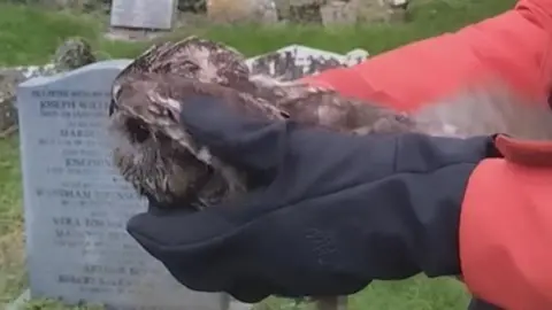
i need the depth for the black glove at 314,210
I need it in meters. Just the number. 1.20
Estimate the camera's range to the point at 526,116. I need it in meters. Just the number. 1.49
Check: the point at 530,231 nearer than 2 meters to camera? Yes
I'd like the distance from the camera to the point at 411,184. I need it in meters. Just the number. 1.19
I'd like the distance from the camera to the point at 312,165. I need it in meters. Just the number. 1.21
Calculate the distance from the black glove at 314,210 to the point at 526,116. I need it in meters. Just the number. 0.34
